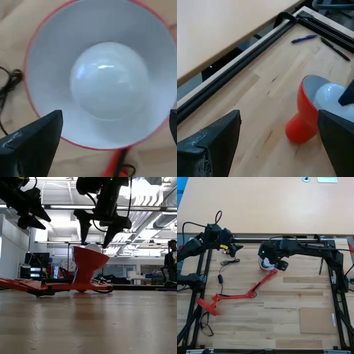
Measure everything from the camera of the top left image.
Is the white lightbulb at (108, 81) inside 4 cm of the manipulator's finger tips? Yes
